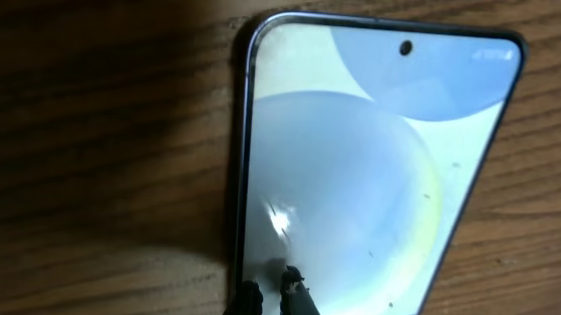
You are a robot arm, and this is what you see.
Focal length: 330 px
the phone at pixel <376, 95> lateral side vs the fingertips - right
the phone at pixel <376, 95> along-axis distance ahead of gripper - 0.4 inches
